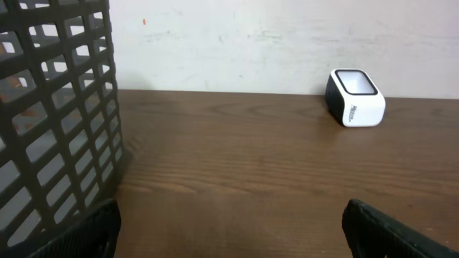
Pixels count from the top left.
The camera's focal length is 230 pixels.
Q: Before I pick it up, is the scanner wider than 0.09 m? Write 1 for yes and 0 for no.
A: 1
